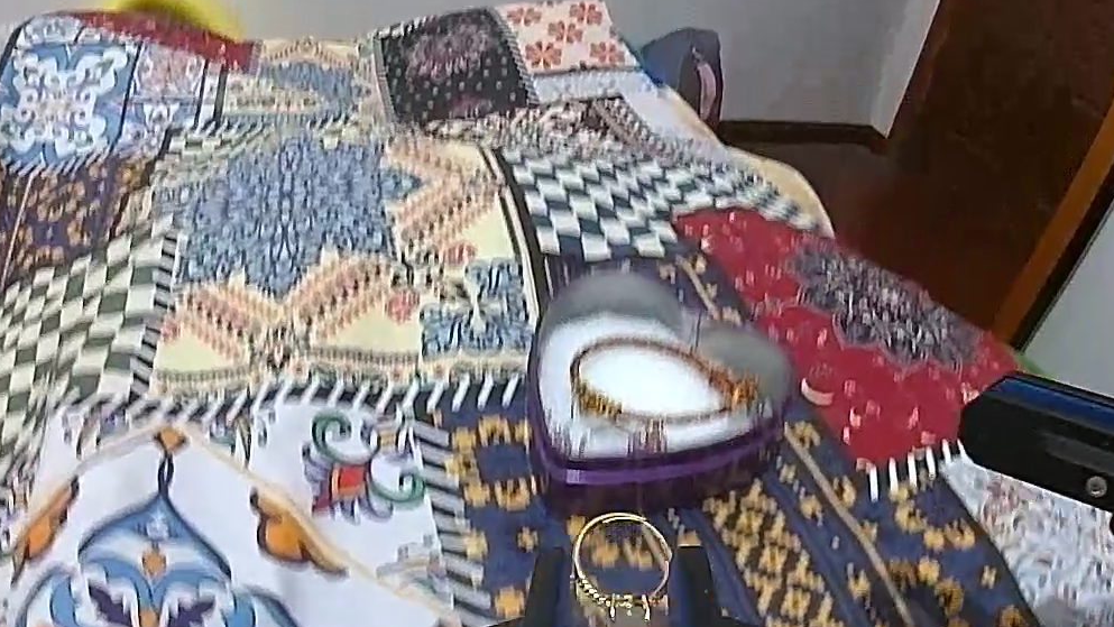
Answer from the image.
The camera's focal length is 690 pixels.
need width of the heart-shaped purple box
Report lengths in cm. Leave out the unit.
9.7

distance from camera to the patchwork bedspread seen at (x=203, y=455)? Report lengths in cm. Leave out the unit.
21.1

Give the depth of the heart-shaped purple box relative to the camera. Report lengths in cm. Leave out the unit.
22.5

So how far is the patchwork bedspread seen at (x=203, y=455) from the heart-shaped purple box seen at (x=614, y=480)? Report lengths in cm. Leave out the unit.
14.6

